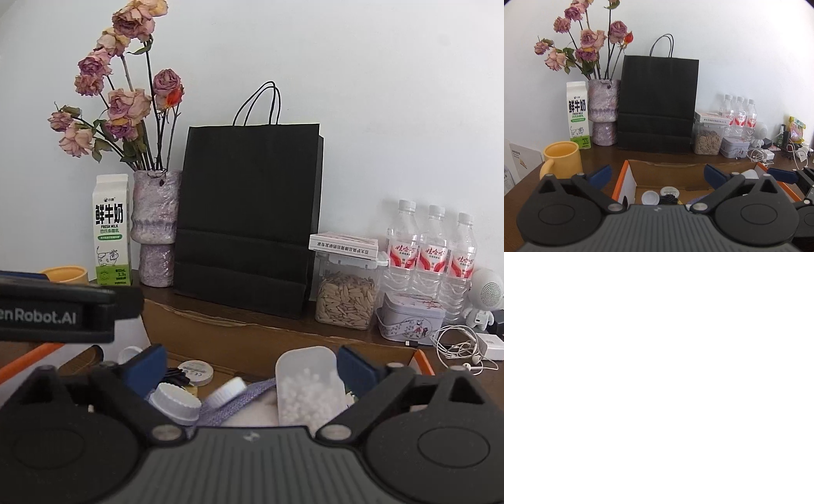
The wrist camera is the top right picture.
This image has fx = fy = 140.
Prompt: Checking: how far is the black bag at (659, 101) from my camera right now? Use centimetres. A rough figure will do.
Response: Somewhere near 47 centimetres.

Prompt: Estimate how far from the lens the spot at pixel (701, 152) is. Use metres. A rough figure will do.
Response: Around 0.50 metres.

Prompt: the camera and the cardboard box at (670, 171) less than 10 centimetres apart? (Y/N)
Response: N.

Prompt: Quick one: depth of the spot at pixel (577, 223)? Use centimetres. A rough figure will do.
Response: 4 centimetres from the camera.

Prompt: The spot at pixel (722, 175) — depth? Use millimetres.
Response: Roughly 101 millimetres from the viewpoint.

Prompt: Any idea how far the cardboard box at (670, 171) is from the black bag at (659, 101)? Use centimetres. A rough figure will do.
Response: 25 centimetres or so.

